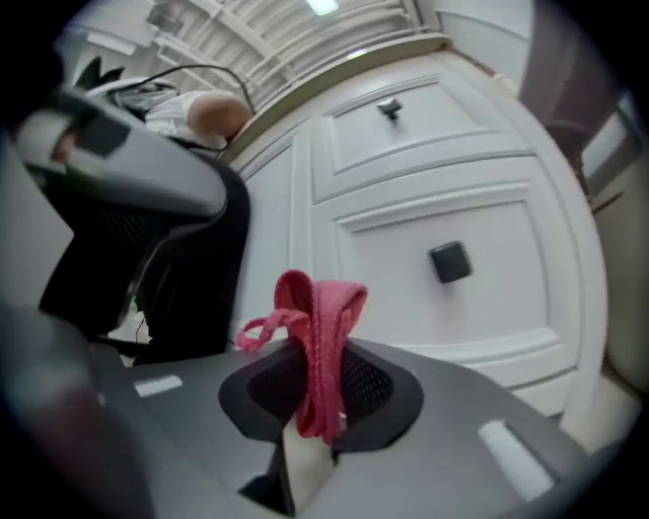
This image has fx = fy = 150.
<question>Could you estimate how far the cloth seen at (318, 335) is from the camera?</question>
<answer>92 millimeters</answer>
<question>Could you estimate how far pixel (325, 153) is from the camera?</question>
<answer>204 millimeters</answer>
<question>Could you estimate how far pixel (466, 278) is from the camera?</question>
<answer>103 millimeters</answer>
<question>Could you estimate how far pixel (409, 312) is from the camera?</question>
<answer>125 millimeters</answer>
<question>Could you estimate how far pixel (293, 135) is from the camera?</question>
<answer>260 millimeters</answer>
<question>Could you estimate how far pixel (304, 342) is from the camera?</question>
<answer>90 millimeters</answer>
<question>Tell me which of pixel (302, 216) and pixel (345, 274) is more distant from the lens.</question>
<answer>Pixel (302, 216)</answer>
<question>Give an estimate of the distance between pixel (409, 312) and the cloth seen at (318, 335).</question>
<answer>87 millimeters</answer>
